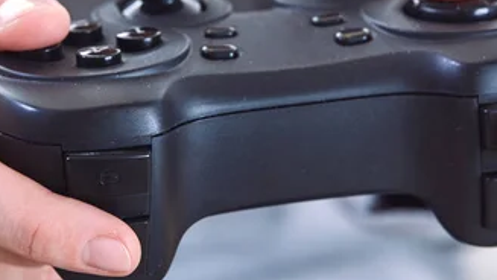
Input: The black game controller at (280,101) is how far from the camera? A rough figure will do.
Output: Approximately 42 centimeters.
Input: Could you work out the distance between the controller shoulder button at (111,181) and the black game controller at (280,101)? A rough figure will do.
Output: Close to 5 centimeters.
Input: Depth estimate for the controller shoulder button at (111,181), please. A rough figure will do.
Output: About 40 centimeters from the camera.
